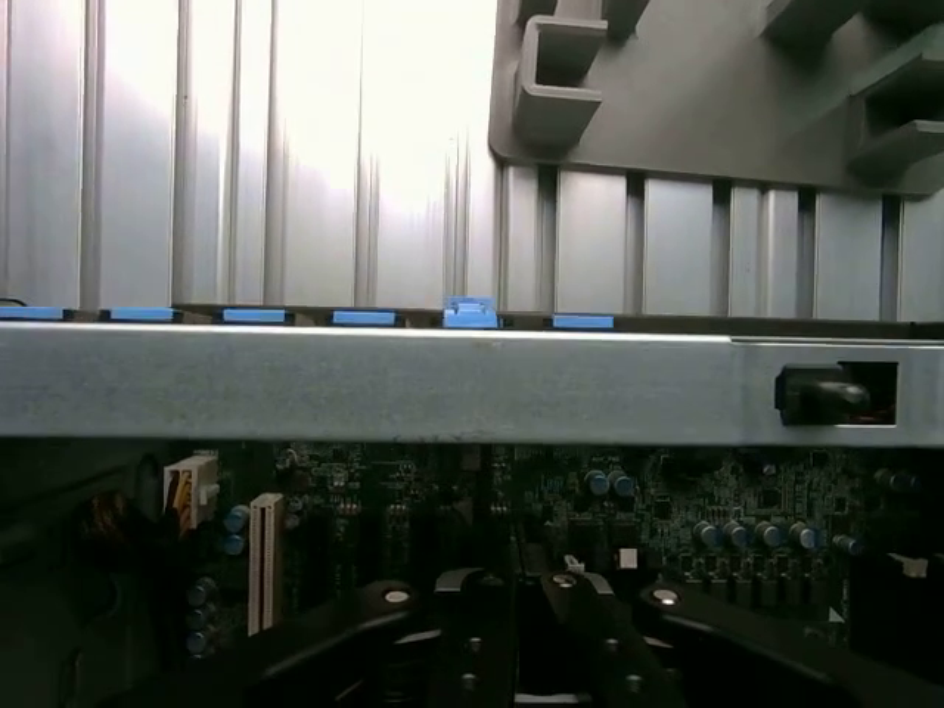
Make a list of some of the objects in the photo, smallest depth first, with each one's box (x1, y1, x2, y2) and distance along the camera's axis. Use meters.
- silver metal bar: [0, 323, 944, 447]; 0.084 m
- black plastic latch: [774, 364, 870, 426]; 0.088 m
- blue plastic clip: [442, 296, 499, 329]; 0.119 m
- beige slot connector: [164, 454, 220, 535]; 0.211 m
- beige slot connector: [248, 493, 285, 636]; 0.222 m
- gray plastic bracket: [513, 16, 608, 148]; 0.226 m
- blue capacitor: [223, 504, 251, 534]; 0.227 m
- blue capacitor: [221, 534, 245, 556]; 0.228 m
- blue capacitor: [584, 471, 609, 497]; 0.233 m
- blue capacitor: [609, 471, 636, 499]; 0.234 m
- gray plastic bracket: [848, 25, 944, 181]; 0.250 m

